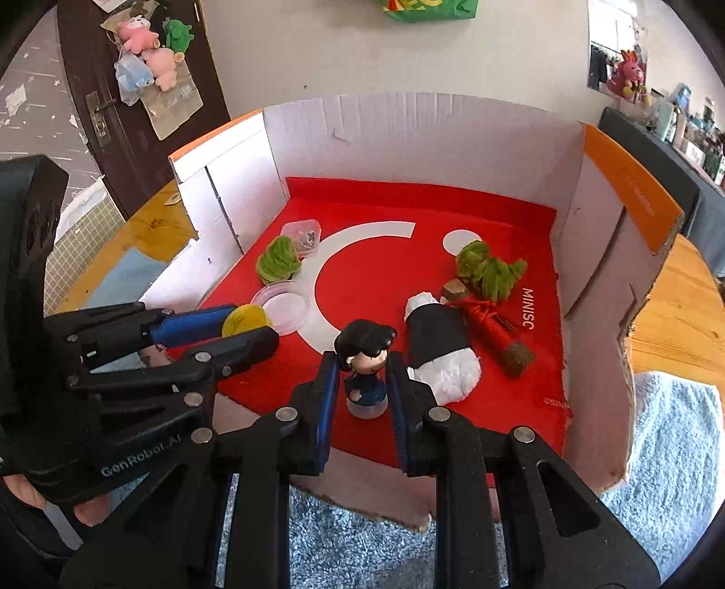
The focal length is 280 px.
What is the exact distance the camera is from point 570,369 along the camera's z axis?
124mm

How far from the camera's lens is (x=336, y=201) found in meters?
0.26

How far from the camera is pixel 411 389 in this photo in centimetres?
9.2

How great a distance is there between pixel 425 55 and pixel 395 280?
110.2cm

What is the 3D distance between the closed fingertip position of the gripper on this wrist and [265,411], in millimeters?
60

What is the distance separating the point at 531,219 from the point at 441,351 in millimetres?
153

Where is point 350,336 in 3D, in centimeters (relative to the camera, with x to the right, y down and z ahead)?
(-0.4, 2.0, 11.7)

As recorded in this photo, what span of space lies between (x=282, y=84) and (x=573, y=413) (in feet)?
4.92

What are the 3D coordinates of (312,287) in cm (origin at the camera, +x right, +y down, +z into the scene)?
(-3.4, -0.1, 19.8)

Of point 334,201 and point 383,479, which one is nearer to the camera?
point 383,479

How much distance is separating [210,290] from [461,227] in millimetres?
217

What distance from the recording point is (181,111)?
941 mm

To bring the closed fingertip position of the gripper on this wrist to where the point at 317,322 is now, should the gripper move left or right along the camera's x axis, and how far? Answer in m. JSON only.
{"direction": "left", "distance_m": 0.028}

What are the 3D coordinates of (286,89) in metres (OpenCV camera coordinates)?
(-0.359, -0.969, 1.070)

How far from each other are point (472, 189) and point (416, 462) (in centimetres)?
20.7

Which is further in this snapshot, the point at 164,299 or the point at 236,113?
the point at 236,113

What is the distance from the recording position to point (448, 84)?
854 millimetres

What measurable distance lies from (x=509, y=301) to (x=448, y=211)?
0.10m

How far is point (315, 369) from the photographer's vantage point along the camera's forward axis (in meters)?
0.15

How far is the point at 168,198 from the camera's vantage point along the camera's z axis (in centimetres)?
40.3

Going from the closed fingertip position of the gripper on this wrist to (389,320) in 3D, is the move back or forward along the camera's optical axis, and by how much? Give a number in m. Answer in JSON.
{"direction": "forward", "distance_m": 0.043}

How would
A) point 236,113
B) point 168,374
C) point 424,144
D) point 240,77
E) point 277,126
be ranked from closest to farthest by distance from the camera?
point 168,374 → point 424,144 → point 277,126 → point 240,77 → point 236,113

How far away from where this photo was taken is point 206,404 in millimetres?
82

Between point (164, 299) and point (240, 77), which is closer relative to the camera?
point (164, 299)

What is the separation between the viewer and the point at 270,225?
259mm

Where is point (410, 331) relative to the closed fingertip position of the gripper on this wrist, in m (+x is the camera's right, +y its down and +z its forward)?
(0.026, -0.013, 0.020)

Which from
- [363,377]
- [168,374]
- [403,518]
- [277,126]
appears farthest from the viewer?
[277,126]
